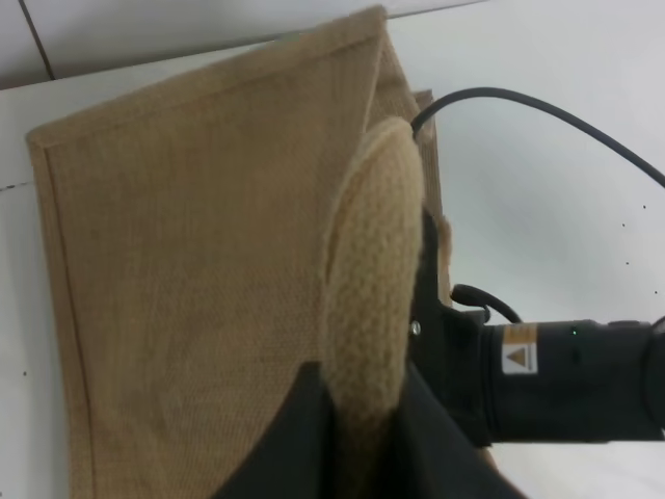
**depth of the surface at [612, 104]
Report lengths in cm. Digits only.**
47.9

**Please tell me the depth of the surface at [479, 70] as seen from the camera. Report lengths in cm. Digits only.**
45.6

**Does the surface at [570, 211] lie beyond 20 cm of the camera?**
Yes

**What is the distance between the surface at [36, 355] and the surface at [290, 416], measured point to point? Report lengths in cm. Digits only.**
37.3

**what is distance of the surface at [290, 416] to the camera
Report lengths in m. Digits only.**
0.097

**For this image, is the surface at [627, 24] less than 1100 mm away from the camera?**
Yes

